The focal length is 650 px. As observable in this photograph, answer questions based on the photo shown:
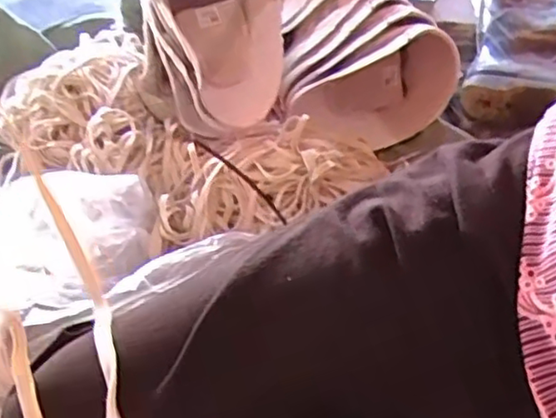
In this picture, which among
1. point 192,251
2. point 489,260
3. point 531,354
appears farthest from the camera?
point 192,251

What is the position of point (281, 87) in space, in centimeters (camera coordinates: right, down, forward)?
(0.5, -14.5, 78.0)

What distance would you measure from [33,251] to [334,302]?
17.88 inches

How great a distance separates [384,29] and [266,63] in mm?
155

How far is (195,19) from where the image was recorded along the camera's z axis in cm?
79.8

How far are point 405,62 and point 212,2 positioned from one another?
0.26 metres

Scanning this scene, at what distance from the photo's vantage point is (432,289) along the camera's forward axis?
341 millimetres

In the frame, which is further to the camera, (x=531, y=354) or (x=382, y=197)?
(x=382, y=197)

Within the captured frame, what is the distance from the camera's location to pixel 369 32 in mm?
798

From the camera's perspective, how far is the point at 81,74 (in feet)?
2.60

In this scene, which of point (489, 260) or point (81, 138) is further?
point (81, 138)

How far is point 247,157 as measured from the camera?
2.384 feet

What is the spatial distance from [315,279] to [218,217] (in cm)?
40.7

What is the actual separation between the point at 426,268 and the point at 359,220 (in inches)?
1.73

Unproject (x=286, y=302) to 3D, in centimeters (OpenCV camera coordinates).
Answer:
(0.5, 4.8, 33.6)

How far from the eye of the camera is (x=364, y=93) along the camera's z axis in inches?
32.44

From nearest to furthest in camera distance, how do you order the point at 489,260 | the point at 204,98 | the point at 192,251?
the point at 489,260 < the point at 192,251 < the point at 204,98

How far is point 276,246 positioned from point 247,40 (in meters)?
0.45

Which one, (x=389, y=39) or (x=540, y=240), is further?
(x=389, y=39)

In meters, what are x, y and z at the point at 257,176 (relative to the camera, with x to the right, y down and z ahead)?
(-0.022, -0.036, 0.724)

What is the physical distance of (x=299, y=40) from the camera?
2.690ft

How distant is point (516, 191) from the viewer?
337mm

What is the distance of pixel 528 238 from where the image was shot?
1.038ft
